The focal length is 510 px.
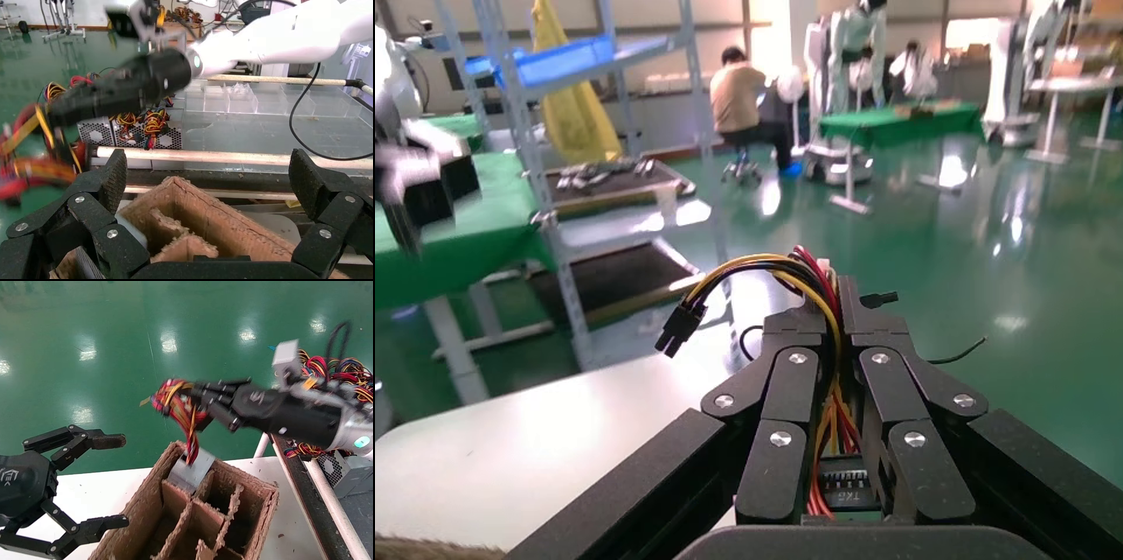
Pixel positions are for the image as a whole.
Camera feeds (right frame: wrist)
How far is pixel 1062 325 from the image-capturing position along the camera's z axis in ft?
7.069

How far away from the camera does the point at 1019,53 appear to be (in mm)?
4868

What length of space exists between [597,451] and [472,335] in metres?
1.931

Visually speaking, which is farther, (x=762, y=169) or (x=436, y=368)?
(x=762, y=169)

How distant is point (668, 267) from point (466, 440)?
1142mm

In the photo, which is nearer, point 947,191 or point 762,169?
point 947,191

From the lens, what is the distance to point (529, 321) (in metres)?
2.506

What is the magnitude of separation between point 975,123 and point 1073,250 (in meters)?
1.314

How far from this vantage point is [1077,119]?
5.868 m

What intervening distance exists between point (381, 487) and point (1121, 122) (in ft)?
23.555

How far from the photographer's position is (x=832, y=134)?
12.242ft

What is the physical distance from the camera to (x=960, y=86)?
19.484 feet

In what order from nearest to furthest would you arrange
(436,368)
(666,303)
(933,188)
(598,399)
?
1. (598,399)
2. (666,303)
3. (436,368)
4. (933,188)

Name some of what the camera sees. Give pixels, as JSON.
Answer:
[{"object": "black connector", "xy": [676, 330]}]

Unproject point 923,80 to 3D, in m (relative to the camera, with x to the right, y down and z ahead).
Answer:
(2.022, -2.303, 5.737)

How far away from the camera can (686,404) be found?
892mm

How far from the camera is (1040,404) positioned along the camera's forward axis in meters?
1.719

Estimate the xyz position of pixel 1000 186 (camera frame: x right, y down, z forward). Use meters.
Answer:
(2.066, -0.776, 4.026)
